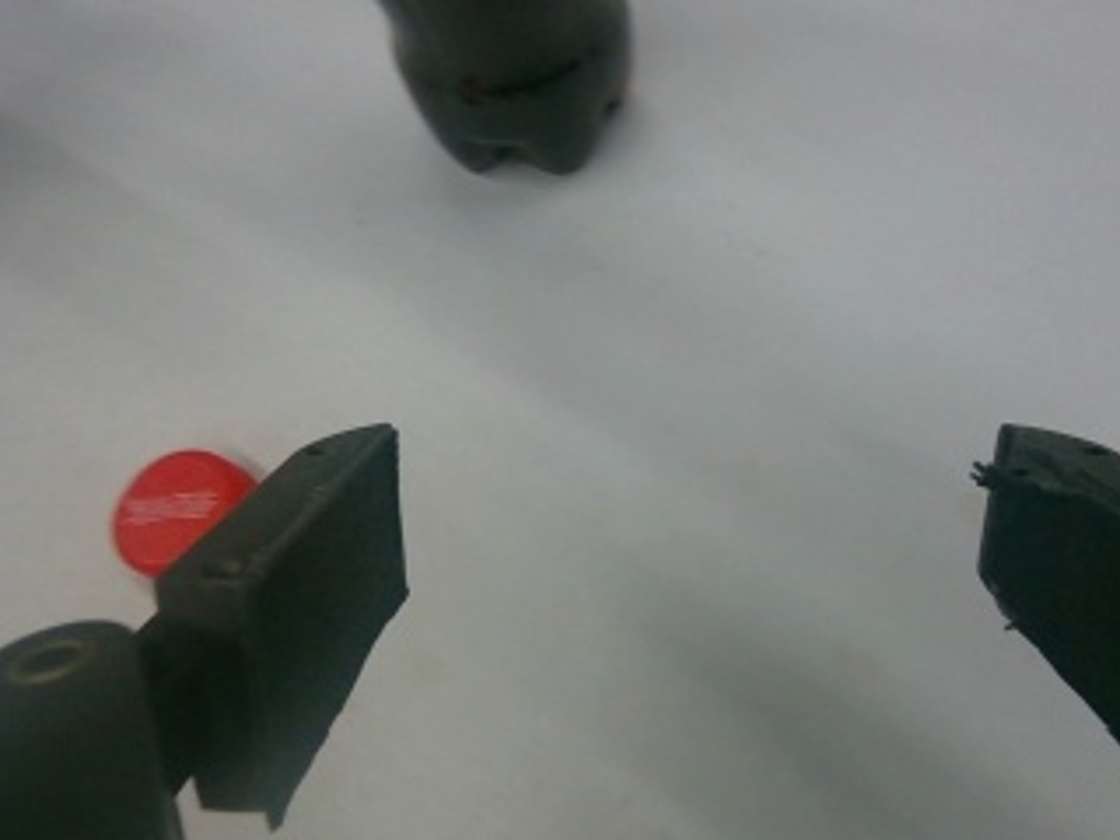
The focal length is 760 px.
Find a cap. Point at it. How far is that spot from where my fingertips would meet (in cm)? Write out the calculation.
Where the fingertips would meet: pixel (682, 463), depth ≈ 11.2 cm
Cap: pixel (173, 512), depth ≈ 16.7 cm
Ahead = object depth - fingertip depth = 16.7 - 11.2 = 5.5 cm
Right of the fingertips ≈ -10.8 cm
Down from the fingertips ≈ 1.4 cm
Straight-line distance = √(ahead² + right² + down²) = √(5.5² + (-10.8)² + 1.4²) = 12.2 cm
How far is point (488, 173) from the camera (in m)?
0.21
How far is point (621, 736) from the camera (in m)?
0.15
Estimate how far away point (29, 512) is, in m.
0.18
